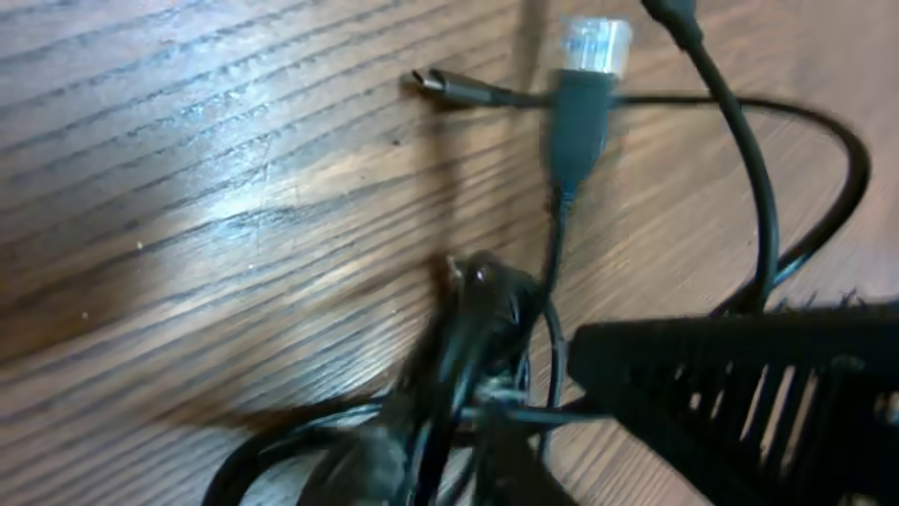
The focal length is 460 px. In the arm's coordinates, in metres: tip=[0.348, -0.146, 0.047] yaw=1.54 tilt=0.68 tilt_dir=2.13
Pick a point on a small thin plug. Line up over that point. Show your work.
Small thin plug: pixel (450, 87)
Going straight down, the gripper lands at: (343, 345)
Offset right in the image ~ 0.037 m
Offset up in the image ~ 0.083 m
Image right, in the arm's axes = (cos(yaw), sin(yaw)) = (cos(1.54), sin(1.54)) = (0.031, 1.000)
Image up, in the arm's axes = (-sin(yaw), cos(yaw)) = (-1.000, 0.031)
Move = offset right * image right + offset up * image up = 0.037 * (0.031, 1.000) + 0.083 * (-1.000, 0.031) = (-0.082, 0.040) m
Target = tip + move = (0.348, -0.146) + (-0.082, 0.040) = (0.266, -0.106) m
Distance to move = sqrt((-0.082)**2 + 0.040**2) = 0.091 m
Already lined up (within 0.02 m)? 0.091 >= 0.02, so no
